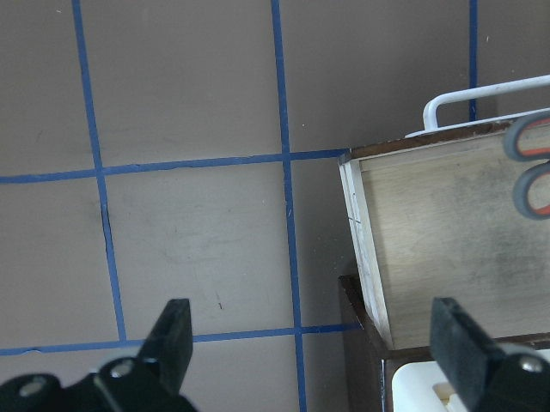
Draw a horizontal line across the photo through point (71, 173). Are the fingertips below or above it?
Below.
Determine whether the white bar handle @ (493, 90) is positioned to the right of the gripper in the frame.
Yep.
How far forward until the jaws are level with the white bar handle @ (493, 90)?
0.24 m.
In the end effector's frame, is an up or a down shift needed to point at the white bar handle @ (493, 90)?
Up.
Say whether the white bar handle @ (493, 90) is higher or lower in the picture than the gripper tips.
Higher.
